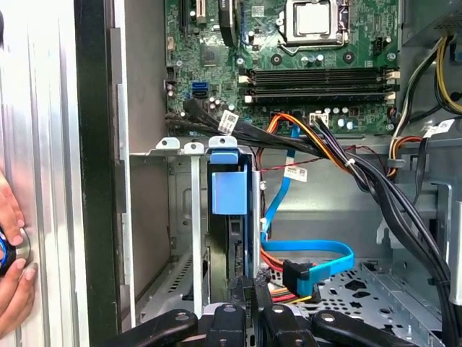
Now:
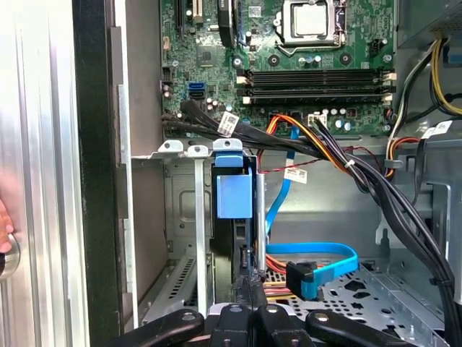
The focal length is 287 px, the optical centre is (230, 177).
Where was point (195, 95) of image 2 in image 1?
[199, 94]
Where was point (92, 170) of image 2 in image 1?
[91, 166]
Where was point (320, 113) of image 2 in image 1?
[321, 112]
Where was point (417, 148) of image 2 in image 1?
[419, 147]
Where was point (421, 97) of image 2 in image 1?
[426, 95]
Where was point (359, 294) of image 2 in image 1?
[359, 294]
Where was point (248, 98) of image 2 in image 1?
[250, 97]
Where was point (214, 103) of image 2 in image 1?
[217, 102]
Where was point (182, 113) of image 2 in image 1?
[185, 112]
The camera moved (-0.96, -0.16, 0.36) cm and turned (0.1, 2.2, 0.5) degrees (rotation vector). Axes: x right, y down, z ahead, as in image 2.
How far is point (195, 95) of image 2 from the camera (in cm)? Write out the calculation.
In image 1: (199, 94)
Lens distortion: small
With the camera's turn undone = (199, 94) rotated by (-0.1, -2.2, -0.5) degrees = (187, 94)
Parallax in x = 187 - 195 = -8 px, too small to triangulate
Depth ≈ 30.0 cm
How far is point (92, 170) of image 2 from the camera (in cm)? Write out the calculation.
In image 1: (91, 166)
Lens distortion: small
With the camera's turn undone = (91, 166) rotated by (-0.1, -2.2, -0.5) degrees = (77, 168)
Parallax in x = 77 - 92 = -15 px
Pixels from centre = 77 - 230 = -153 px
Depth = (focal length * move right - pixels from centre * move ahead) / parallax = (287 * (-0.96) - (-153) * 0.36) / (-15) = (-275.52 - (-55.08)) / (-15) = -220.44 / (-15) = 14.7 cm
